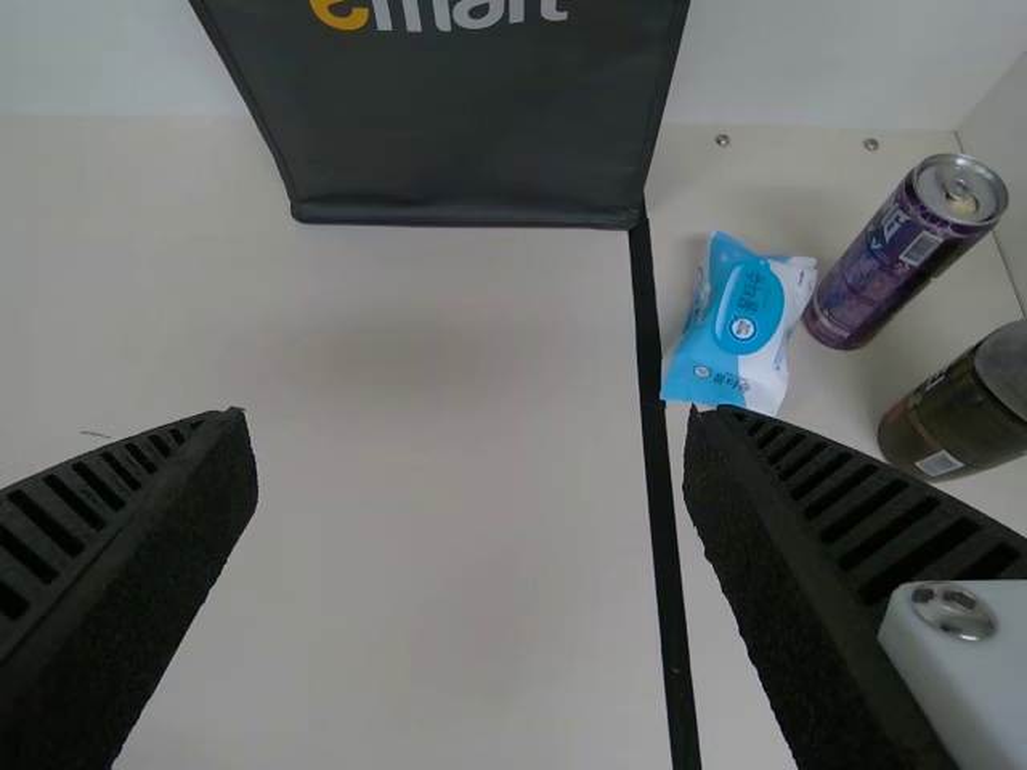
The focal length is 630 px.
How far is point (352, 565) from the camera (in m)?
0.42
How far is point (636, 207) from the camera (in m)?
0.53
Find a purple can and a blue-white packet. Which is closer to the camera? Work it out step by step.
Purple can: at (950, 201), depth: about 37.0 cm
Blue-white packet: at (750, 297), depth: about 45.0 cm
Compare the depths: 37.0 < 45.0
Answer: purple can
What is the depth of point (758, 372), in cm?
43.5
